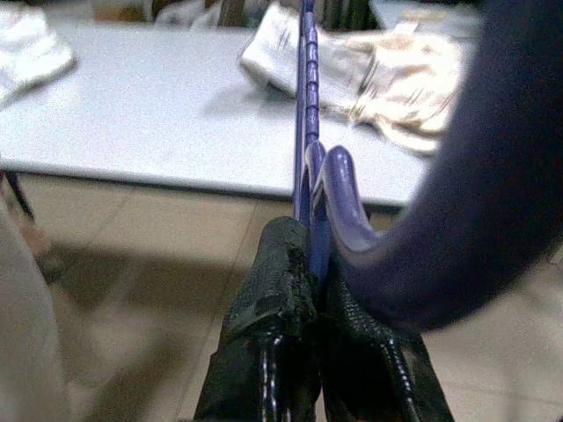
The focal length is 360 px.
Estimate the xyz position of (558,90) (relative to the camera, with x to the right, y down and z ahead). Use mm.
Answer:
(31, -13, 39)

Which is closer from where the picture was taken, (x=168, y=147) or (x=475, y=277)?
(x=475, y=277)

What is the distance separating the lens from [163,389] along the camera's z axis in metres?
0.849

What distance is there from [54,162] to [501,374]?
101.9cm

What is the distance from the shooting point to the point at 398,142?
0.398 metres

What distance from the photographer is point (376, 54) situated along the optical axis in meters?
0.447

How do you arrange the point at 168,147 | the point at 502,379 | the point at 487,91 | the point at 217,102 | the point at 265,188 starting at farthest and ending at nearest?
the point at 502,379 > the point at 217,102 > the point at 168,147 > the point at 265,188 > the point at 487,91

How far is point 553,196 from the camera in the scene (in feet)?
0.134

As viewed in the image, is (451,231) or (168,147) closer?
(451,231)

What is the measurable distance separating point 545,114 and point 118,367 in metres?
1.039

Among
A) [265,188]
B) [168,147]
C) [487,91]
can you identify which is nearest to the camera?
[487,91]

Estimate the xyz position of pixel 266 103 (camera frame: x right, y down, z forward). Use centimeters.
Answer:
(-1.7, -14.1, 49.0)

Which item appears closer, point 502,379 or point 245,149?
point 245,149

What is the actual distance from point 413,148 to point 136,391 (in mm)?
832

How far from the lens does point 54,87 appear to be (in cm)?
55.8

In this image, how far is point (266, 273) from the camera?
0.068 m

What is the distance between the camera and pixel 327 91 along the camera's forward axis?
18.22 inches

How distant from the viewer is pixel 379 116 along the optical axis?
43.1 cm

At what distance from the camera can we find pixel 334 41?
45.2 cm

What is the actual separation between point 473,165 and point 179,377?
0.961m

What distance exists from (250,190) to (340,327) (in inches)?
10.74

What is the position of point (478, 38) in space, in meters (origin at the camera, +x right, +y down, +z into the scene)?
(0.024, -0.021, 0.044)
